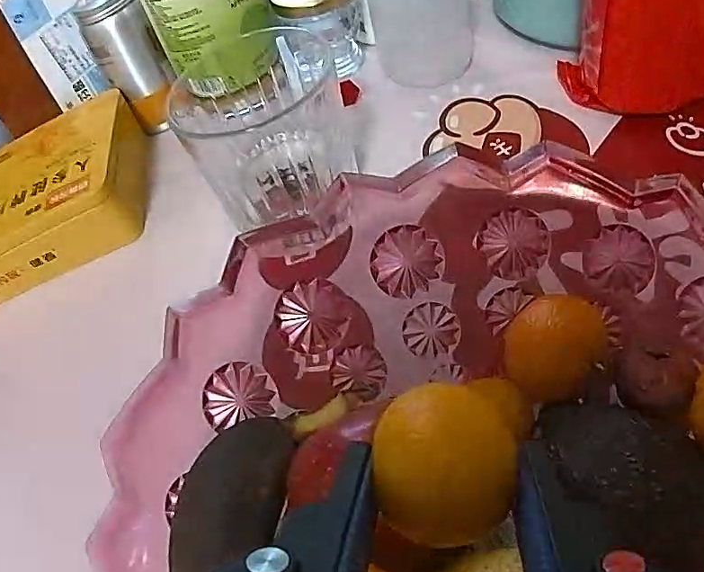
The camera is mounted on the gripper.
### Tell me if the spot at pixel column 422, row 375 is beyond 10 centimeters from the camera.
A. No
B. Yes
B.

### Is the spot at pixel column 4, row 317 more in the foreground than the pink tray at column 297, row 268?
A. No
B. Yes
A.

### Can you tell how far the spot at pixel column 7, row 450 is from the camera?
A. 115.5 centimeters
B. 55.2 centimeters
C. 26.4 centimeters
C.

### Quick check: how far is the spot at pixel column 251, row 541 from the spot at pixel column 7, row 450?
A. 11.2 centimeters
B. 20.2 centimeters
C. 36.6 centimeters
B.

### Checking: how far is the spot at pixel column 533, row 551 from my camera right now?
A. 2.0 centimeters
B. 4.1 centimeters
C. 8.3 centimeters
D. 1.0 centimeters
C.

